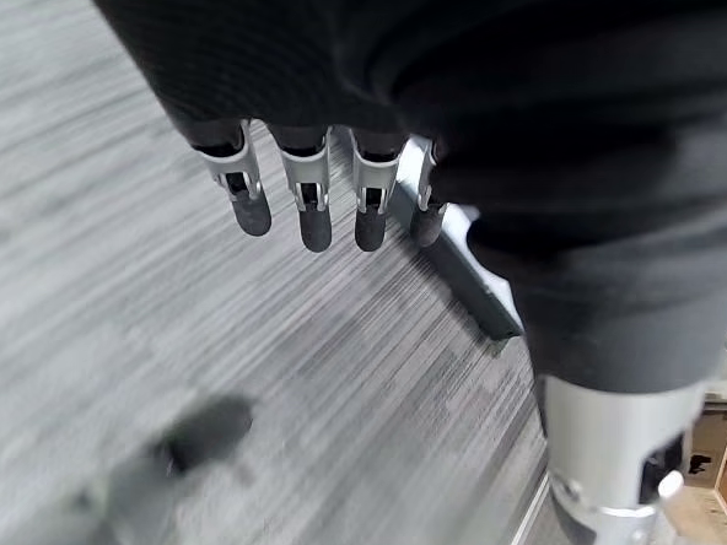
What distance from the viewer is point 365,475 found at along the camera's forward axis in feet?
1.811

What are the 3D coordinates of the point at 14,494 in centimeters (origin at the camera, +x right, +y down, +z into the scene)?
(-38.5, 24.4, 40.8)

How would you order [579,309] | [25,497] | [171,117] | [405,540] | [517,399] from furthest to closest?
[517,399]
[405,540]
[25,497]
[171,117]
[579,309]

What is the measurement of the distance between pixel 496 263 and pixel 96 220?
0.583m

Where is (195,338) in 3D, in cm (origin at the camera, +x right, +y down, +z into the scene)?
(-22.6, 8.9, 51.7)

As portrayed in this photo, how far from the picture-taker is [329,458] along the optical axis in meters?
0.540

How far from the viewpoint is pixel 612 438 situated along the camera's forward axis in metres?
0.071

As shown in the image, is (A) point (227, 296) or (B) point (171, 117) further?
(A) point (227, 296)

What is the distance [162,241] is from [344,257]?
0.262 metres

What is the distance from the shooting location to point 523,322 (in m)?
0.076

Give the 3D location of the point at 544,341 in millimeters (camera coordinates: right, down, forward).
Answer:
(34, 13, 71)

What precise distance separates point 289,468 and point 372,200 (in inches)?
18.70

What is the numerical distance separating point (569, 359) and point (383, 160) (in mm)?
100

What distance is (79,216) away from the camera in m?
0.509

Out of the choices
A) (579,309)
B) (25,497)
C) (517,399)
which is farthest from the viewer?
(517,399)

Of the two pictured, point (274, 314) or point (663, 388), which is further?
point (274, 314)

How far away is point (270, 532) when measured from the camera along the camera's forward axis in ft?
1.601

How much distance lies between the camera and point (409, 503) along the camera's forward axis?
0.564 m

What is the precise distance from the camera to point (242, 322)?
1.789 ft

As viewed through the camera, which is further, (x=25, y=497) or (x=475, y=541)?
(x=475, y=541)

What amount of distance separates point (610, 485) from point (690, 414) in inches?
0.86

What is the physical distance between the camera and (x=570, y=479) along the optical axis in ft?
0.266
